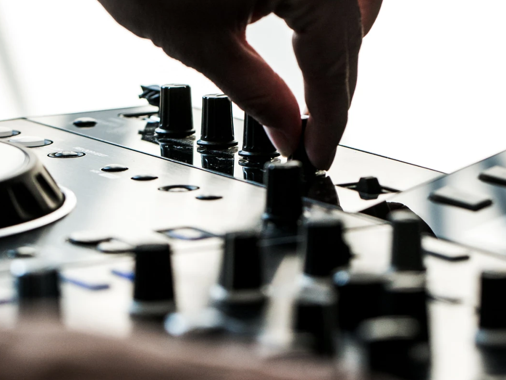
[request] Along the viewing direction, how far away is the point at (285,181) (mm)?
[reply] approximately 535 millimetres
[request] How far is the black knob at (498,323) from where the picture was taken (mm)?
[reply] approximately 421 millimetres
[request] What distance is the point at (237,305) from the camera at (mm)?
[reply] approximately 434 millimetres
[request] how far away is the point at (164,360) from the camera in this shot
(Unit: mm)
[reply] approximately 343 millimetres
